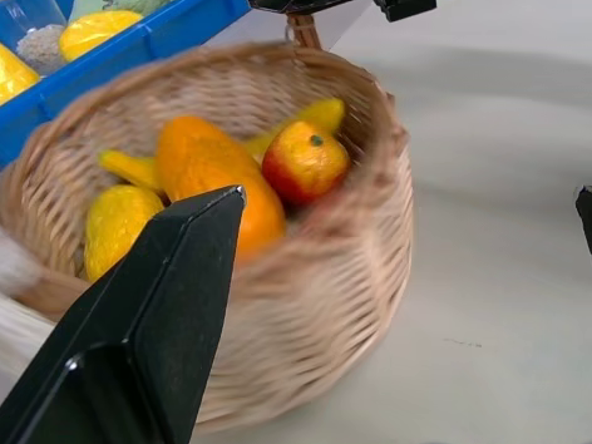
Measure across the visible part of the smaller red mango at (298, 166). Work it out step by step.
True size ≈ 4.4 cm
Endpoints: (273, 186), (334, 139)
Apparent size = √((334 - 273)² + (186 - 139)²) = 77 px
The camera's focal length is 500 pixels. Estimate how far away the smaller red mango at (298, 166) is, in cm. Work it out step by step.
Depth = focal length · true size / apparent size = 500 · 4.4 / 77 = 28.6 cm
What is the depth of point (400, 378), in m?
0.247
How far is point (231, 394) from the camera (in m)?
0.217
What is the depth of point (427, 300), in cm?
27.9
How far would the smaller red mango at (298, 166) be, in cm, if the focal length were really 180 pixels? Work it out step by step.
Depth = focal length · true size / apparent size = 180 · 4.4 / 77 = 10.3 cm
